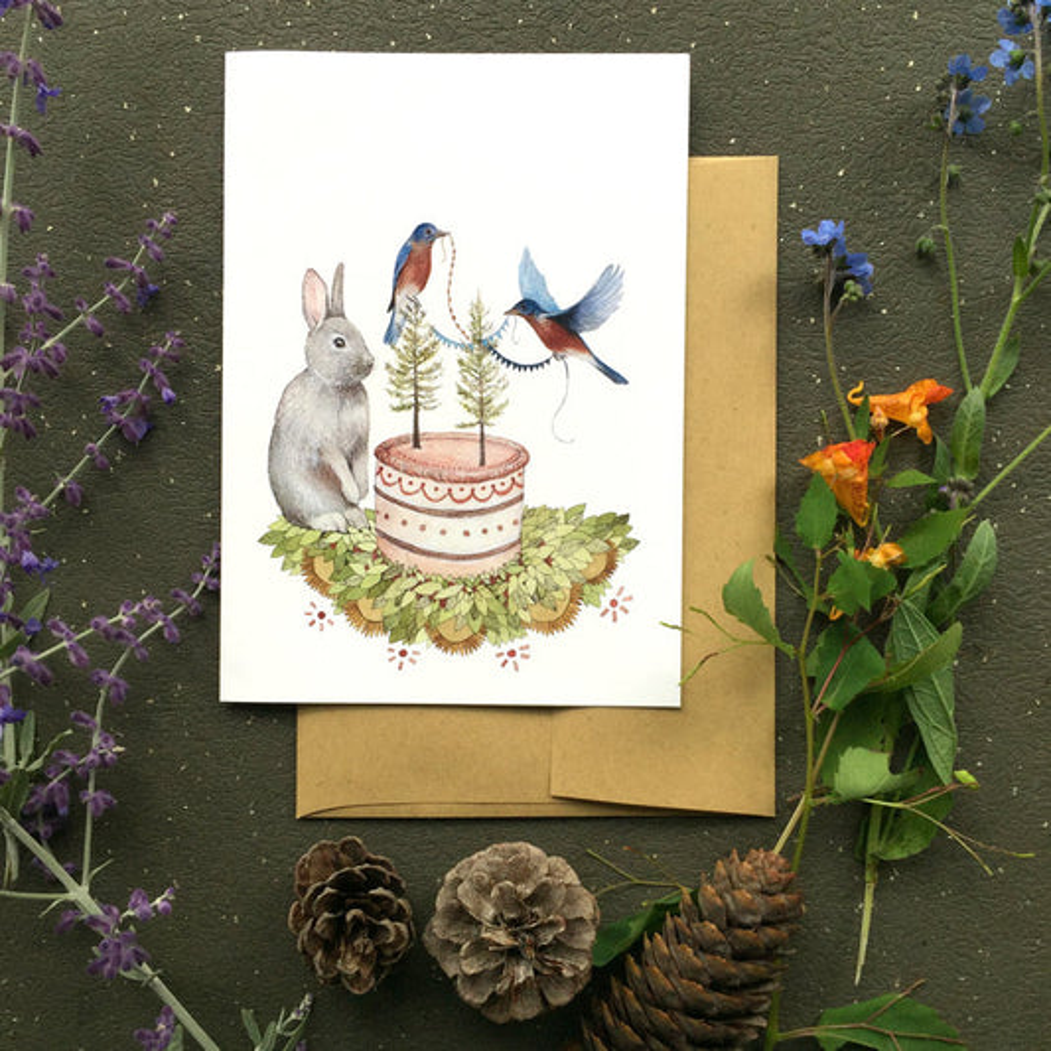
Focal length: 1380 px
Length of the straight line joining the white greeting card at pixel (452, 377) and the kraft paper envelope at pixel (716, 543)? around 8.7 centimetres
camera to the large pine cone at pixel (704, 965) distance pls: around 34.8 centimetres
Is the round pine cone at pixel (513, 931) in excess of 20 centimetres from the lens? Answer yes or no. yes
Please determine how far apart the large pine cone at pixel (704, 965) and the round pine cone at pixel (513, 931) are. around 4.9 centimetres
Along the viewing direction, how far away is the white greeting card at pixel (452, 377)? around 38.3 centimetres
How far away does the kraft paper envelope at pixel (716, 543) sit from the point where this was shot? around 38.2 centimetres
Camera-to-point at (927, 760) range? around 38.0 centimetres
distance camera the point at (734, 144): around 38.2 centimetres
